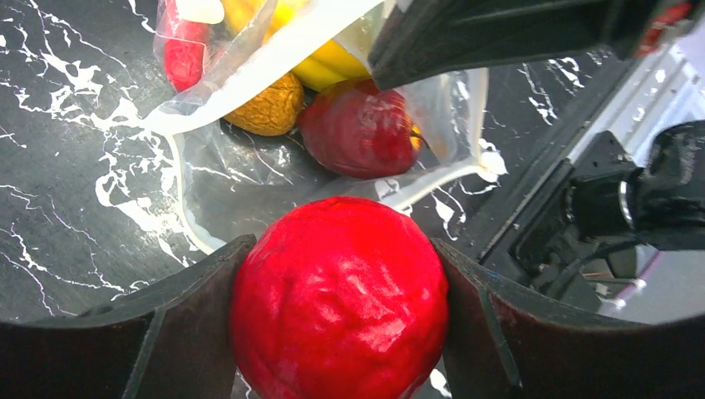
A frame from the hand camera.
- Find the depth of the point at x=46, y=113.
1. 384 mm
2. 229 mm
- 2
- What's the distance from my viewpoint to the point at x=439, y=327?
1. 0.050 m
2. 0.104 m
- 2
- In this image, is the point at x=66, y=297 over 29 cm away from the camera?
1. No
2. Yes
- 1
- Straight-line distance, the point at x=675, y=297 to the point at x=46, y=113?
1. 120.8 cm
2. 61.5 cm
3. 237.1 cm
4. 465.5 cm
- 2
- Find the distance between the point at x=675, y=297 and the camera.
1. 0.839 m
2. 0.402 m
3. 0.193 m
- 2
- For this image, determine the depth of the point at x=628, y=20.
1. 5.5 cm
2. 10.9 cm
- 2
